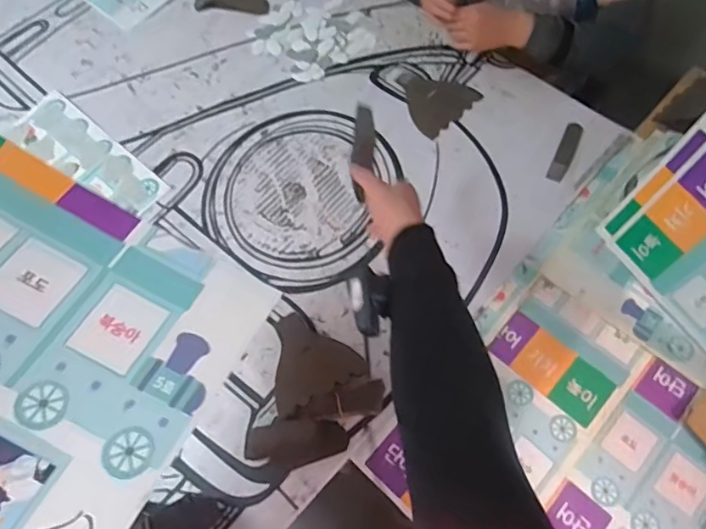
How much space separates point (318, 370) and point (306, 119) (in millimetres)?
525

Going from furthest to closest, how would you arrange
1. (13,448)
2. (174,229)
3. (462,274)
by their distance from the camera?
(174,229) → (462,274) → (13,448)

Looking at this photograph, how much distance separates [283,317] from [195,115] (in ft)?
1.678

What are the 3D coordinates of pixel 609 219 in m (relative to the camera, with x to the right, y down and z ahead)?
(0.458, -0.081, 0.895)

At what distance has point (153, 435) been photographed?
1.462ft

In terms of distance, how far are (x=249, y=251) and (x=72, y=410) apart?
1.751 feet

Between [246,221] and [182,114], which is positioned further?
[182,114]

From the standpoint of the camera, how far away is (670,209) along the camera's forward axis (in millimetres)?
801

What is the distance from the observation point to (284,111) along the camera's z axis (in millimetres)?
1089

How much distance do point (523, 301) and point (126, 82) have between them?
0.956 metres

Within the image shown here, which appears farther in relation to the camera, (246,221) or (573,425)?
(246,221)

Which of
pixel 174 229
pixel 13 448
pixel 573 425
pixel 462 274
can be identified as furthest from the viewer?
pixel 174 229

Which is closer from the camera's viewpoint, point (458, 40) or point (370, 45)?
point (458, 40)

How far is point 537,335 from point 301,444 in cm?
42.0

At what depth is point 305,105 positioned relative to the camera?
1092 mm

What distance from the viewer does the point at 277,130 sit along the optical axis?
1.069 metres

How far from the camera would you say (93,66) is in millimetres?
1204

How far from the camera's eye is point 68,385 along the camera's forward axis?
0.458 meters

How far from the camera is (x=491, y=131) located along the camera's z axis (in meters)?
1.023

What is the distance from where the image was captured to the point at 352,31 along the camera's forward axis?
3.824 feet

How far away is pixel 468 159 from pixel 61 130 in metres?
0.844

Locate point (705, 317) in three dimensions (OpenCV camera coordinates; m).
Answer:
(0.563, 0.085, 0.791)

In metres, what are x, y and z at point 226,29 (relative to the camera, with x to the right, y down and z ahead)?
(-0.286, -0.538, 1.207)
